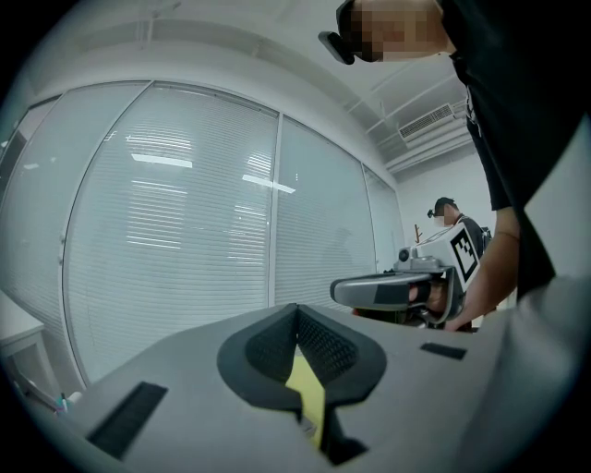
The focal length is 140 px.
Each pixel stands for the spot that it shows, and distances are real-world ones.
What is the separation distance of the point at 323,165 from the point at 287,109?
2.199 ft

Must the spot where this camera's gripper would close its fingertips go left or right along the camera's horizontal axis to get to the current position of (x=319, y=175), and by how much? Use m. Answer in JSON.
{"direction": "right", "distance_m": 0.177}

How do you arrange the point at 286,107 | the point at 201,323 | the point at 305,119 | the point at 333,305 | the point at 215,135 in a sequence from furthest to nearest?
the point at 305,119 → the point at 286,107 → the point at 333,305 → the point at 215,135 → the point at 201,323

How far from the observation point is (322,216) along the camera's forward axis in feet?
3.290

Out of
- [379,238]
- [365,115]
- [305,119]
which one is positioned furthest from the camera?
[365,115]

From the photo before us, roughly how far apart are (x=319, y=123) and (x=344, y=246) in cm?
133.7

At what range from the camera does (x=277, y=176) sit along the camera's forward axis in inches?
33.67

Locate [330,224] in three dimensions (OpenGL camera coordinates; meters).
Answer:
(0.256, 0.094, -1.030)

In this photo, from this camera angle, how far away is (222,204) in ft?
2.158

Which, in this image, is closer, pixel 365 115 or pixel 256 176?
pixel 256 176

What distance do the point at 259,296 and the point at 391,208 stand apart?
210.7 cm

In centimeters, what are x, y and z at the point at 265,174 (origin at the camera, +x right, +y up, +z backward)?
(-19.2, 39.0, -81.7)

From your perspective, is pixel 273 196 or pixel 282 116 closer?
pixel 273 196

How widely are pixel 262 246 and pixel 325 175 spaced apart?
2.657ft

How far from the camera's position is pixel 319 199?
1.015 meters

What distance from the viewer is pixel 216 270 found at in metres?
0.597

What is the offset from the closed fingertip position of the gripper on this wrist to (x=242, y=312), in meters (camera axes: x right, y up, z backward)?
(-0.277, -0.329, -0.511)

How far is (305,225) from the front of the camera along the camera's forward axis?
0.905m

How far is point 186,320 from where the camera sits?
1.571 ft

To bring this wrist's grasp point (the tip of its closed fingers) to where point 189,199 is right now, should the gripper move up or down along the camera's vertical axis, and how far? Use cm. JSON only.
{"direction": "up", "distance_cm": 23.7}

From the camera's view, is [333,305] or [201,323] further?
[333,305]

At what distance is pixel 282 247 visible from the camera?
79.3 centimetres

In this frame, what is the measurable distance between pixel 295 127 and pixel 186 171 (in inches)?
37.97

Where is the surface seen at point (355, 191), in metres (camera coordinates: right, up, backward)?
(0.609, 0.457, -1.321)

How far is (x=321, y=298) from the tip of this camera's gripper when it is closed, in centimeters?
85.9

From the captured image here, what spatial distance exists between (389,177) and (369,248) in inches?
64.60

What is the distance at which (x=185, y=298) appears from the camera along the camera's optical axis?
498 mm
